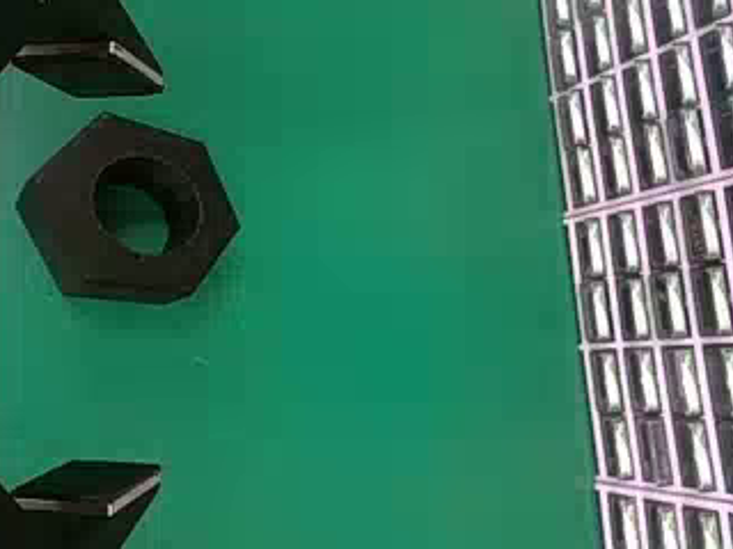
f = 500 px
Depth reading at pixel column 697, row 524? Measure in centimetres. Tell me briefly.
Depth: 49 cm.

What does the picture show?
A black hex nut lies on a green surface near two dark gripper fingers, with a pinkish grid of shiny, dark-edged cells along the right side.

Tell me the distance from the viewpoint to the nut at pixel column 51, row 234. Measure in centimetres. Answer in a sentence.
It's roughly 23 cm from the lens.

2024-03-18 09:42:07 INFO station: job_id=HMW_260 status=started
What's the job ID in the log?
The job ID is HMW_260.

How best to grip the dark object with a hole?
By two opposite flat sides.

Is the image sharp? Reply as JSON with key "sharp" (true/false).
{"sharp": false}

